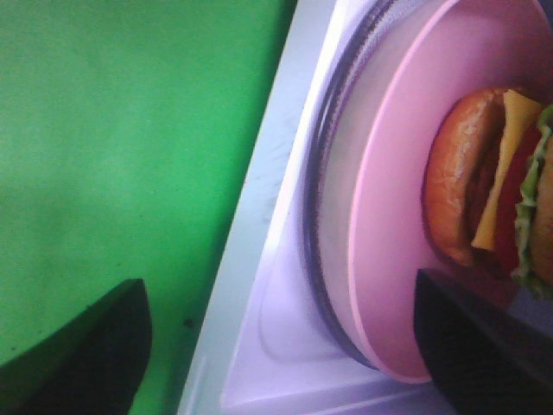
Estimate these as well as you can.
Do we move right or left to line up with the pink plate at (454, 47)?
Right.
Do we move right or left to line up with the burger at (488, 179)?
Right.
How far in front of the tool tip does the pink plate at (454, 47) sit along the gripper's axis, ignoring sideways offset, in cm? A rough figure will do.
Roughly 13 cm.
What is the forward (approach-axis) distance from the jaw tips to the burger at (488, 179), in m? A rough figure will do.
Roughly 0.10 m.
